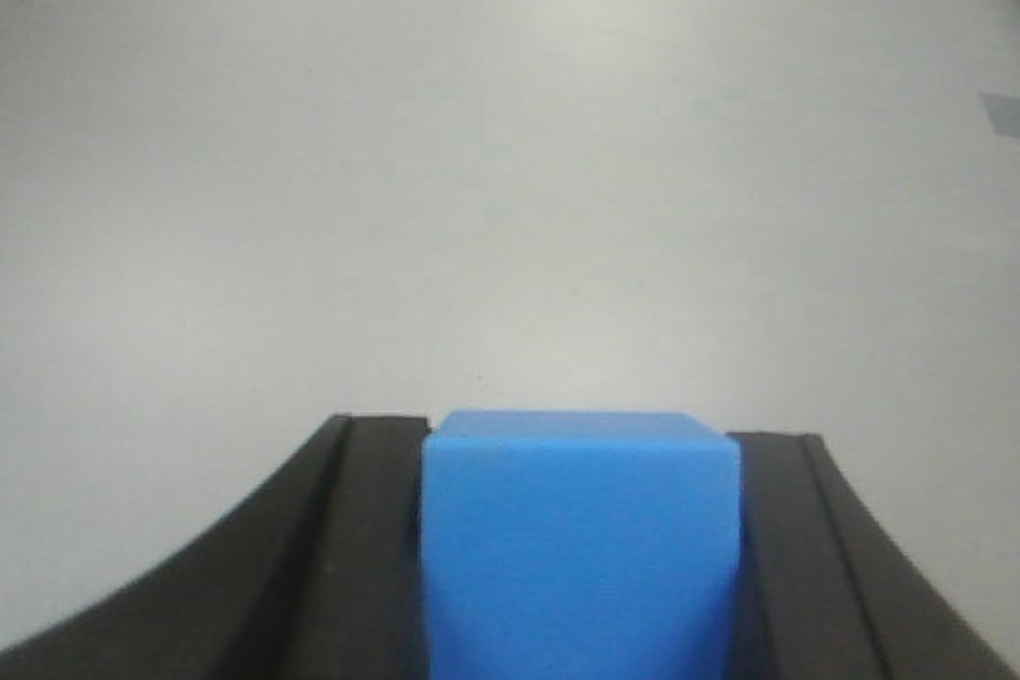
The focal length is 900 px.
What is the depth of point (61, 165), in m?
1.328
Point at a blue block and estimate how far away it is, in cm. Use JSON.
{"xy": [581, 532], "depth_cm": 9.4}
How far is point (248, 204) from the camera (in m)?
1.358
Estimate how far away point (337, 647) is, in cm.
7.7
